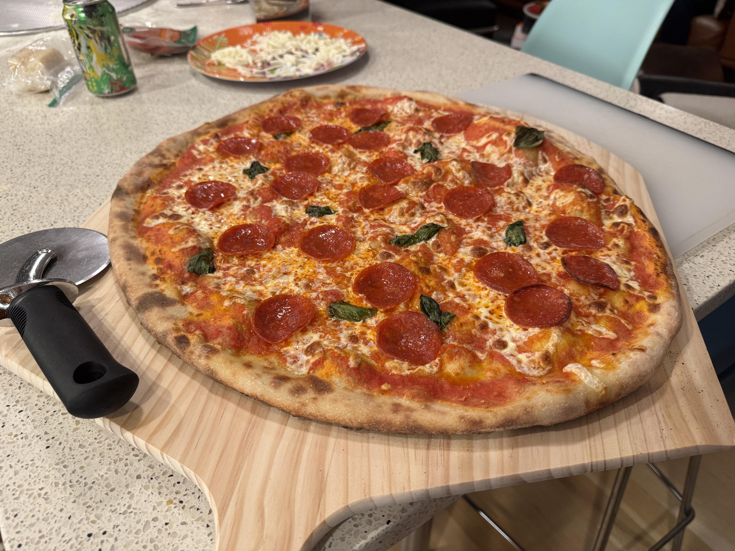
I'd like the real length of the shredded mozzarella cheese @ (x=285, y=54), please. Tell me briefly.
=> About 17.9 centimeters.
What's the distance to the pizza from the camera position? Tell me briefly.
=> Approximately 58.9 centimeters.
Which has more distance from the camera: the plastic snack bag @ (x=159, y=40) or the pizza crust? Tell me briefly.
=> The plastic snack bag, I'd say.
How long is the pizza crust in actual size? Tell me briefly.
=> Looks like 36.4 centimeters.
